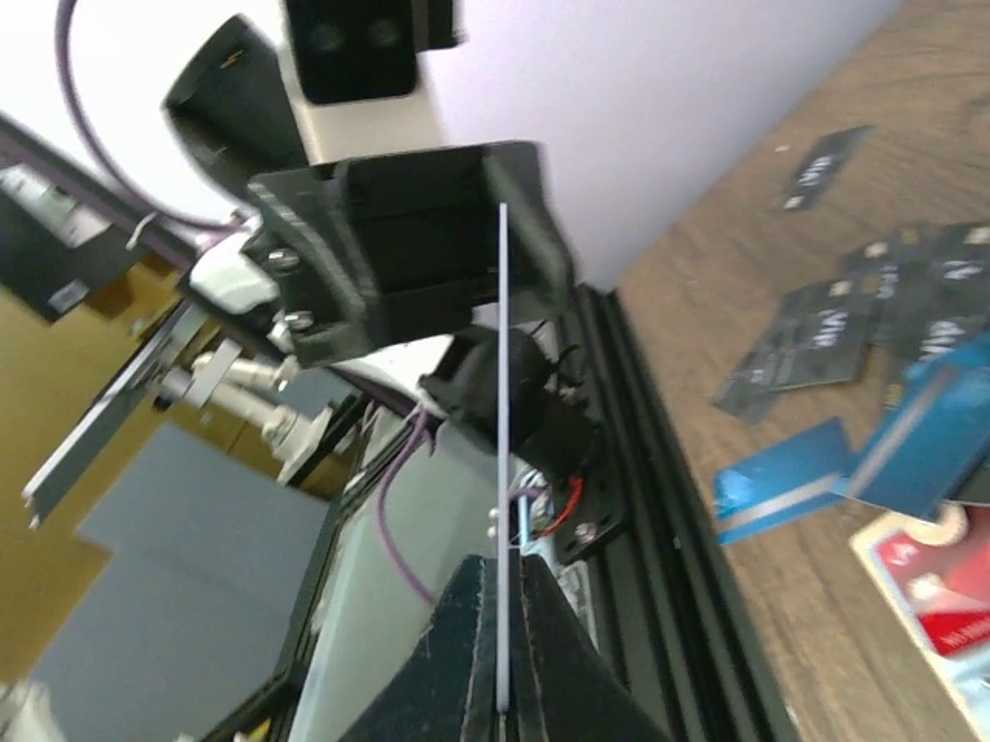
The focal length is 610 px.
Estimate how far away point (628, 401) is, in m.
0.53
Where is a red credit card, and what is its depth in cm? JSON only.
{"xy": [944, 580], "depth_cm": 24.0}
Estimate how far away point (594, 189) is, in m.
0.69
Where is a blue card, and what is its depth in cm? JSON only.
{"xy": [778, 486], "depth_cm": 34.1}
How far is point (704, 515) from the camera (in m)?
0.38
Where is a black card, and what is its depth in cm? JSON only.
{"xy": [832, 150], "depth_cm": 49.2}
